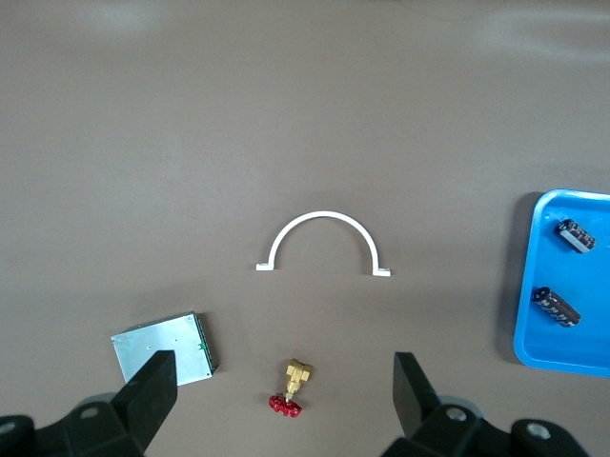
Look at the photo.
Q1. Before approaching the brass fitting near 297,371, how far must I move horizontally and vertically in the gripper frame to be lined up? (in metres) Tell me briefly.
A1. You'd move 0.006m left and 0.181m down.

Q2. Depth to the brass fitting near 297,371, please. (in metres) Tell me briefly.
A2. Somewhere near 0.555m.

